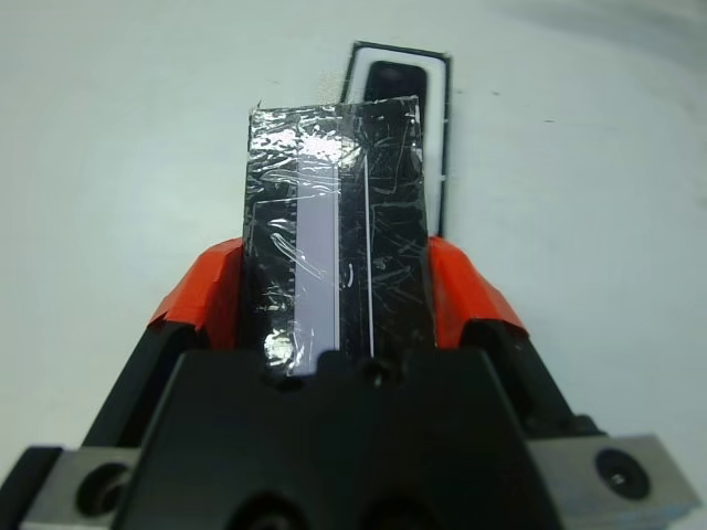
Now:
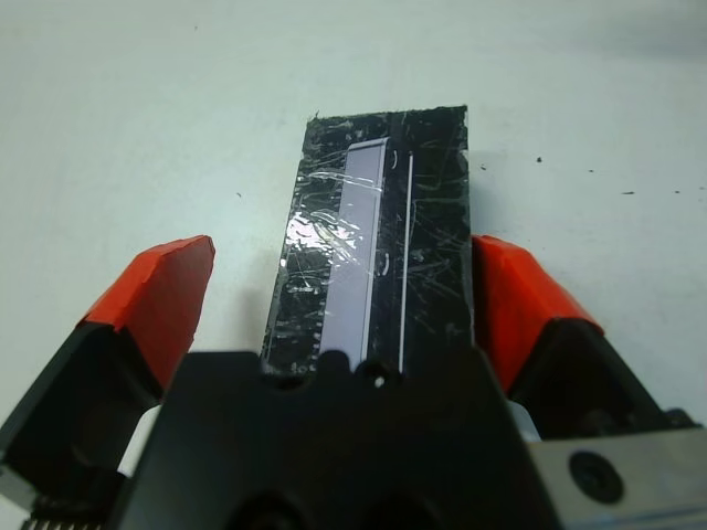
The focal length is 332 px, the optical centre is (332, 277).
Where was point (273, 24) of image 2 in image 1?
out of view
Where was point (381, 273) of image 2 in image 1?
moved
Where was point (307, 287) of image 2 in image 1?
moved
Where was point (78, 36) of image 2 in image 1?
out of view
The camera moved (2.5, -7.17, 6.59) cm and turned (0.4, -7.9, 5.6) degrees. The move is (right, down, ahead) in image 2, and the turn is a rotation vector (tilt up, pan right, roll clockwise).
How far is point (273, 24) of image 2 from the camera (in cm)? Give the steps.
Match in image 1: out of view, so can't triangulate
Estimated depth ≈ 20.5 cm
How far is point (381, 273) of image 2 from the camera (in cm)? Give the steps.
Match in image 1: it moved, so can't triangulate
Estimated depth ≈ 10.2 cm
